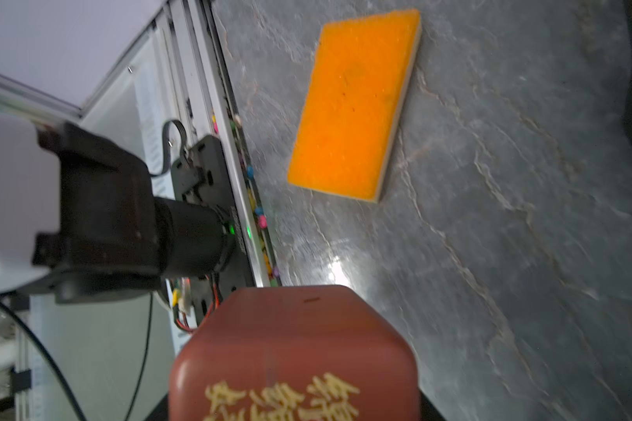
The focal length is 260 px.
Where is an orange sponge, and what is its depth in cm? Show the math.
Position in the image: (367, 49)
Edges: (309, 86), (401, 108)
Size in the image = sqrt((401 - 309)**2 + (108 - 86)**2) = 95 px
Real size ~ 6.6 cm
Depth = focal length * real size / size in the image = 260 * 6.6 / 95 = 18.1 cm
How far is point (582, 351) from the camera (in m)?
0.12
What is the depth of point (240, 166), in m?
0.25
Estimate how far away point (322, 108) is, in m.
0.18
